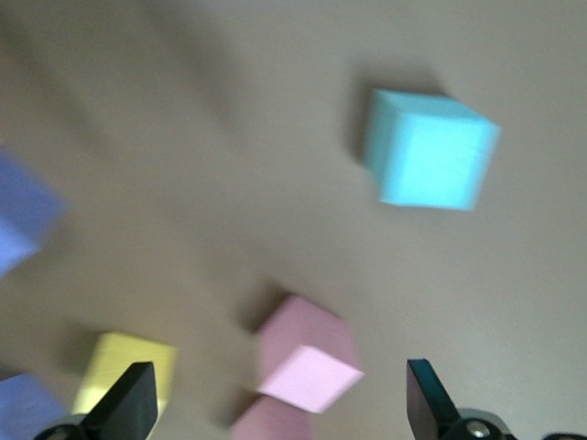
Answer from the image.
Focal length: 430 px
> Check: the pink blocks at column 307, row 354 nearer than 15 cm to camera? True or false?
False
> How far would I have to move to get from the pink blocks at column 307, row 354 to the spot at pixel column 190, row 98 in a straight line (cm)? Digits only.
20.7
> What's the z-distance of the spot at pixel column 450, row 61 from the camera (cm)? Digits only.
29.4
